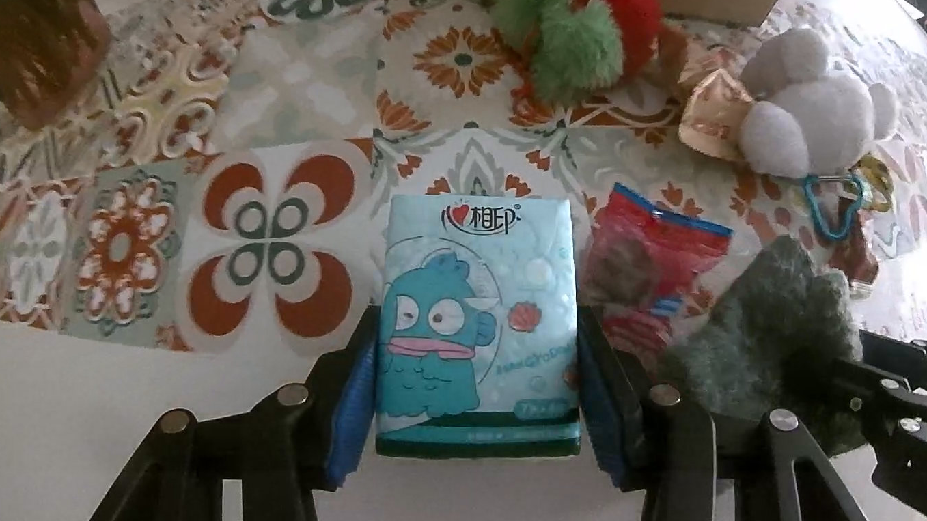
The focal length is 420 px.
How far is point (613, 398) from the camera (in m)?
0.076
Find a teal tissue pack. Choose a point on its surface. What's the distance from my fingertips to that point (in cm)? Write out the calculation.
Where the fingertips would meet: pixel (476, 319), depth: about 13.1 cm
Teal tissue pack: pixel (476, 354), depth: about 9.8 cm
Ahead = object depth - fingertip depth = 9.8 - 13.1 = -3.3 cm
Right of the fingertips: about 0.0 cm
Down from the fingertips: about 0.0 cm
Distance = sqrt(ahead^2 + right^2 + down^2) = sqrt((-3.3)^2 + 0.0^2 + 0.0^2) = 3.3 cm
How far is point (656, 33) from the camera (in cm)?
18.4
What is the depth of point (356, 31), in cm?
22.7
